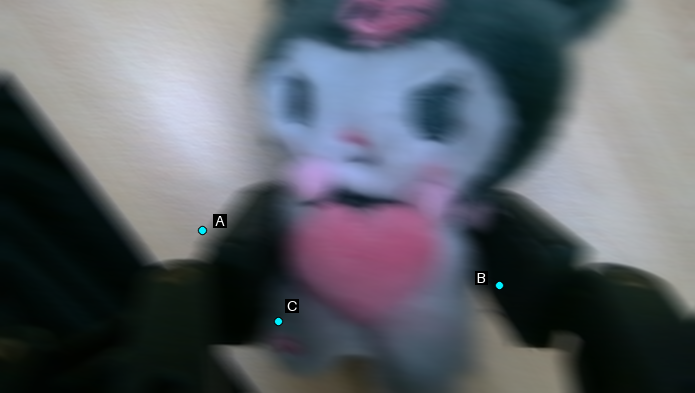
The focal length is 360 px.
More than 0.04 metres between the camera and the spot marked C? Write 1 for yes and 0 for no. 1
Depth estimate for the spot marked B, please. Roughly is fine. Approximately 0.08 metres.
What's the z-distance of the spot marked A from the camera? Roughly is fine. Approximately 0.12 metres.
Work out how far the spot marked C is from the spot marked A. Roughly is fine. Approximately 0.06 metres.
